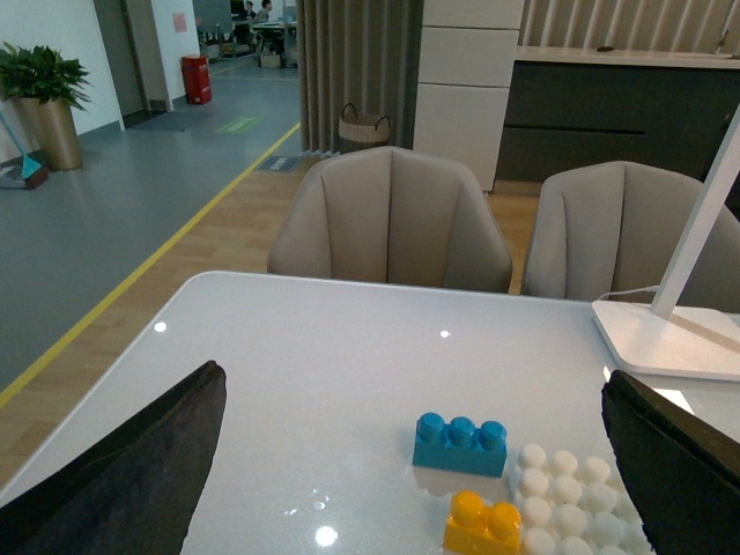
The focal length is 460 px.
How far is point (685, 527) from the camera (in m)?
0.077
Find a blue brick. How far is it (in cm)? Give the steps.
Location: (456, 445)
Opposite edges: (415, 437), (505, 450)
Size in pixels = sqrt((505 - 415)^2 + (450 - 437)^2) = 91 px
Actual size ≈ 9.3 cm
Distance from the camera = focal length * actual size / size in pixels = 460 * 9.3 / 91 = 47.0 cm
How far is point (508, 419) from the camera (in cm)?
57.1
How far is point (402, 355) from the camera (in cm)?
68.4
